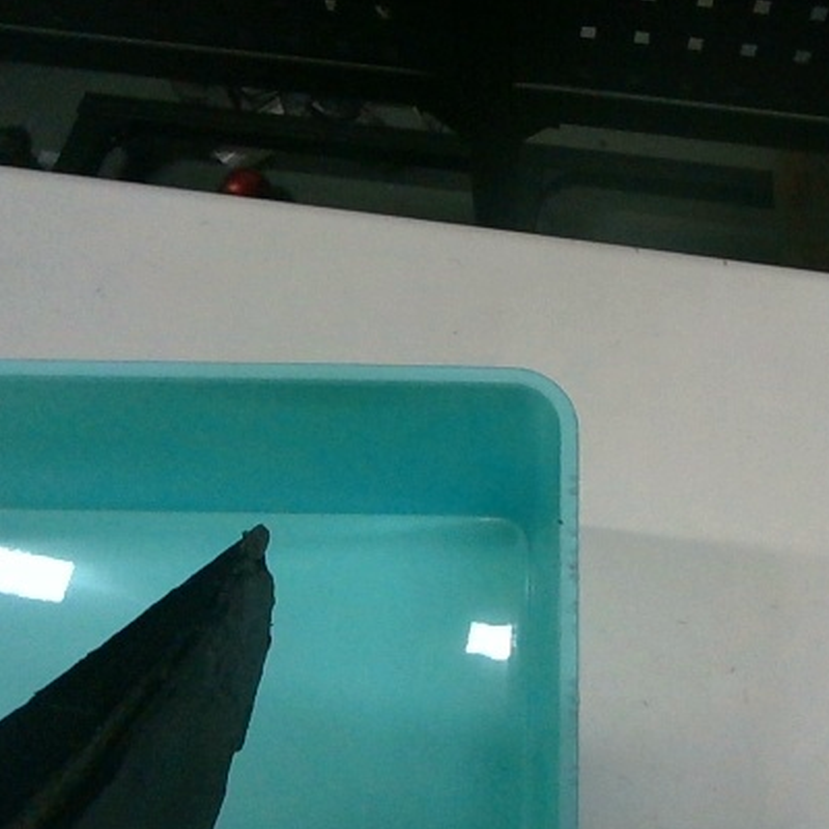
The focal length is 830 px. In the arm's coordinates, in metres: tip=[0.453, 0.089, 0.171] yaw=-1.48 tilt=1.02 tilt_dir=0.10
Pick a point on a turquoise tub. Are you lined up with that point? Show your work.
Turquoise tub: pixel (427, 728)
Where the gripper would land if lowered straight down: (591, 659)
Gap right in the picture ≈ -0.044 m
Gap up in the picture ≈ -0.004 m
Picture right, in the arm's axes = (cos(yaw), sin(yaw)) = (cos(-1.48), sin(-1.48)) = (0.091, -0.996)
Picture up, in the arm's axes = (-sin(yaw), cos(yaw)) = (0.996, 0.091)
Move = gap right · picture right + gap up · picture up = -0.044 · (0.091, -0.996) + (-0.004) · (0.996, 0.091) = (-0.008, 0.043) m
Target = tip + move = (0.453, 0.089) + (-0.008, 0.043) = (0.445, 0.132) m
Distance to move = √((-0.008)² + 0.043²) = 0.044 m
Lined up (within 0.02 m)? 0.044 ≥ 0.02, so no
